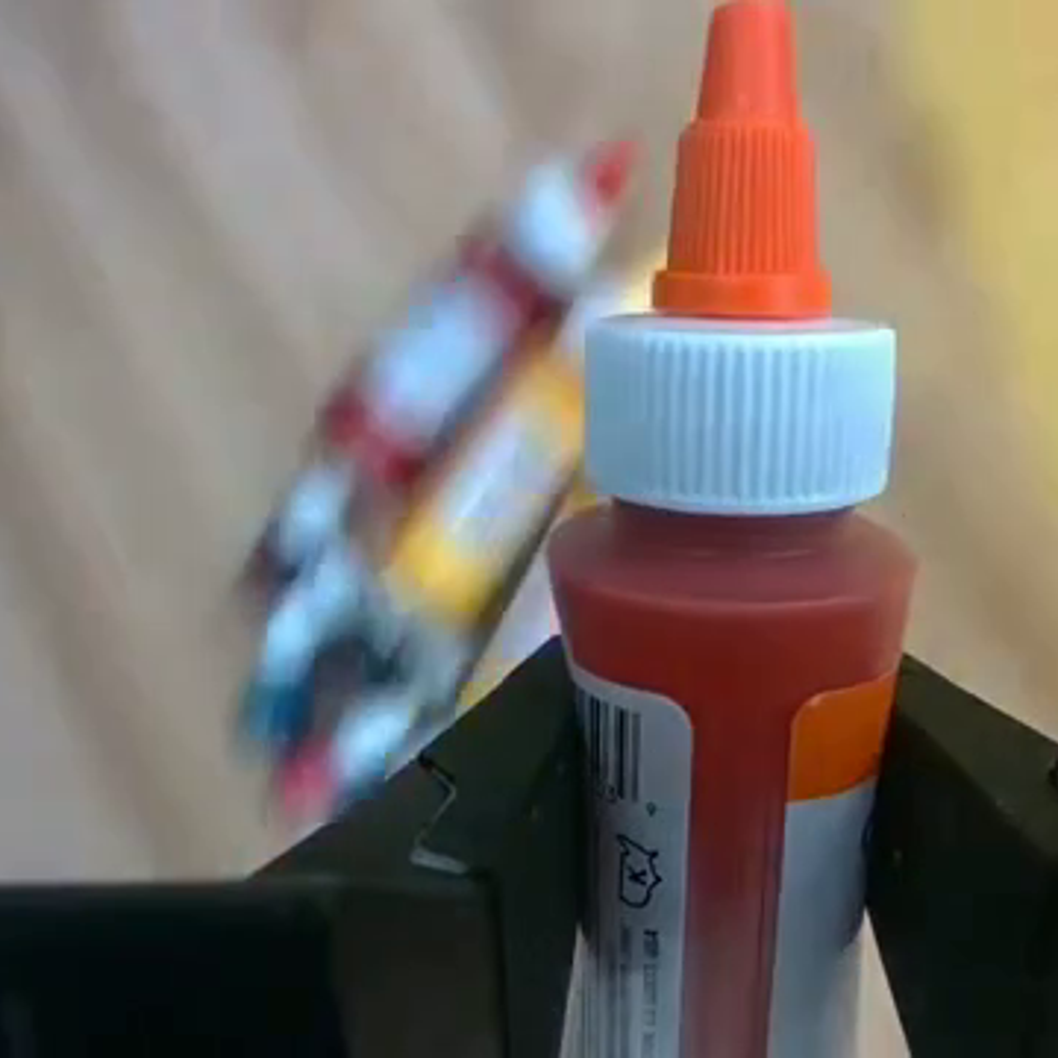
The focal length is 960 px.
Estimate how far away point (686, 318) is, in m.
0.078
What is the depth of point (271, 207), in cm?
31.7
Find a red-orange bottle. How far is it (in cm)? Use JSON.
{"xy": [733, 586], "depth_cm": 7.5}
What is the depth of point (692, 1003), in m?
0.083
